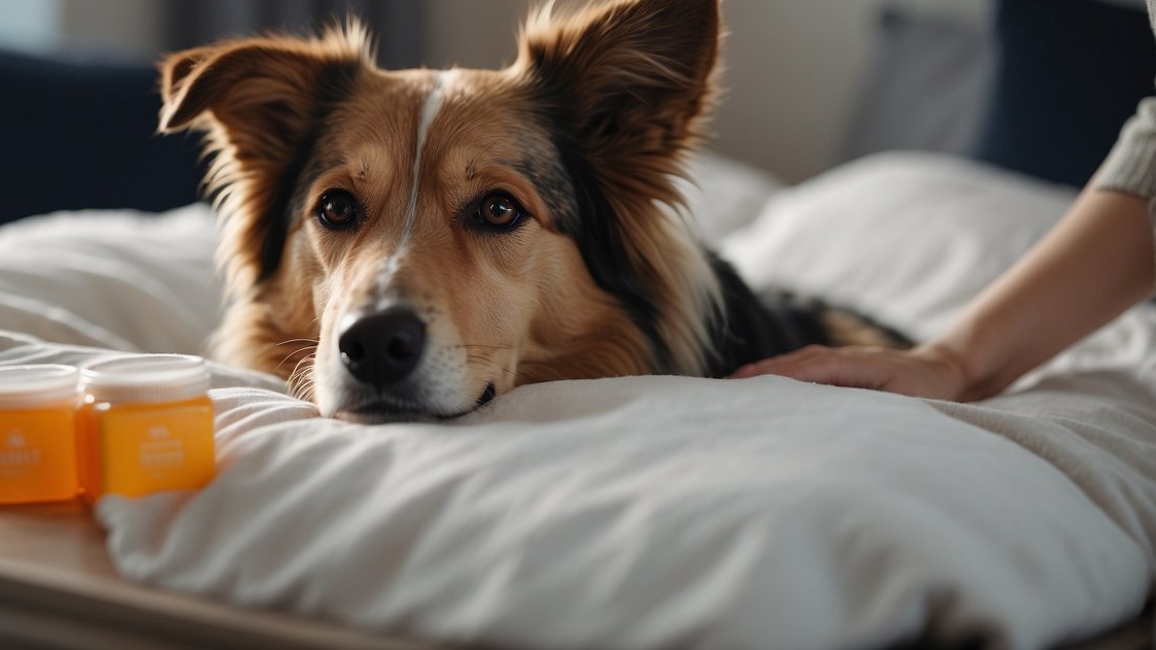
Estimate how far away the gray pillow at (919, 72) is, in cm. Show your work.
Endpoints: (890, 4), (857, 158)
True size ≈ 18.2 cm
Size in the image = √((890 - 857)² + (158 - 4)²) = 157 px
Focal length ≈ 1270 px
Distance = focal length · true size / size in the image = 1270 · 18.2 / 157 = 147.2 cm
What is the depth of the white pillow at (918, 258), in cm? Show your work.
Endpoints: (721, 251), (1070, 194)
True size ≈ 31.0 cm
Size in the image = √((1070 - 721)² + (251 - 194)²) = 354 px
Distance = focal length · true size / size in the image = 1270 · 31.0 / 354 = 111.2 cm
